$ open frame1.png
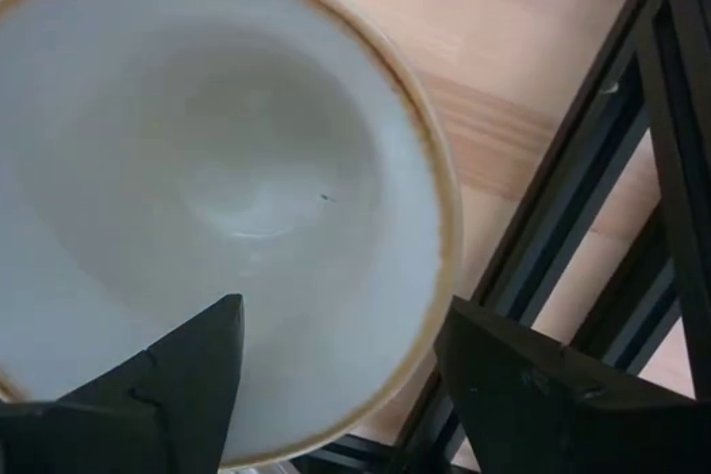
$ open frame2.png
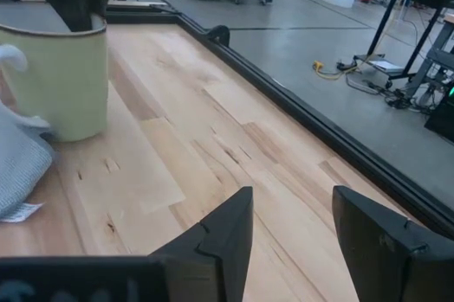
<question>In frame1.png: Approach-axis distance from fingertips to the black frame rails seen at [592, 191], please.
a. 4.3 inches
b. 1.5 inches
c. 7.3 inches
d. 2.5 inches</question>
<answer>d</answer>
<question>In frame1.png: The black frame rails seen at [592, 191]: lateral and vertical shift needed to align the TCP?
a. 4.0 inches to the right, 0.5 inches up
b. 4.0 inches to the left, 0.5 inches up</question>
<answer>a</answer>
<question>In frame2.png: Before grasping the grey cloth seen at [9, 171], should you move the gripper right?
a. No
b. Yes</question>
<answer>a</answer>
